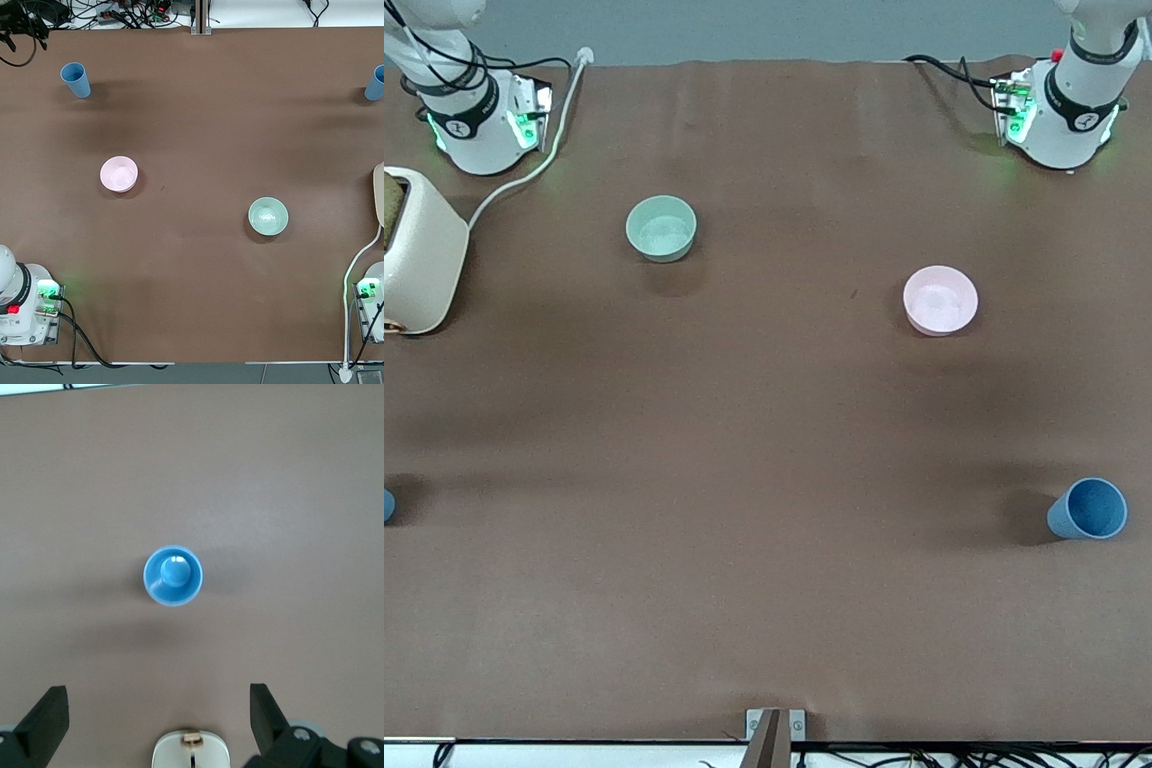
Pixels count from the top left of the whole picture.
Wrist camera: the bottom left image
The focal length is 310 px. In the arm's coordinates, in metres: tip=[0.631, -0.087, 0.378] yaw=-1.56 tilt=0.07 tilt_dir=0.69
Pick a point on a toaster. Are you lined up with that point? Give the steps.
Toaster: at (191, 751)
Where the gripper would land: (180, 598)
Gap right in the image ≈ 0.015 m
Gap up in the image ≈ -0.242 m
Image right, in the arm's axes = (cos(yaw), sin(yaw)) = (cos(-1.56), sin(-1.56)) = (0.011, -1.000)
Image up, in the arm's axes = (-sin(yaw), cos(yaw)) = (1.000, 0.011)
Move = gap right × image right + gap up × image up = 0.015 × (0.011, -1.000) + (-0.242) × (1.000, 0.011) = (-0.242, -0.018) m
New position = tip + move = (0.631, -0.087) + (-0.242, -0.018) = (0.389, -0.105) m
Distance to move = √((-0.242)² + (-0.018)²) = 0.243 m
Lined up (within 0.02 m)? 0.243 ≥ 0.02, so no
